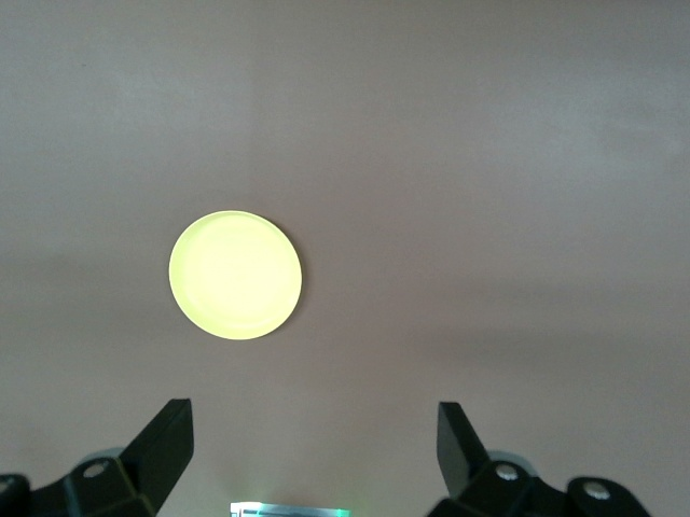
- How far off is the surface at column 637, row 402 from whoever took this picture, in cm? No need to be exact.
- 62 cm.
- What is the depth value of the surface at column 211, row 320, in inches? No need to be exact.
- 24 in.
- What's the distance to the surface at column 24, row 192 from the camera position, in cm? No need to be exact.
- 58 cm.
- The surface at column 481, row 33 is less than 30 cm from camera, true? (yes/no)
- No.
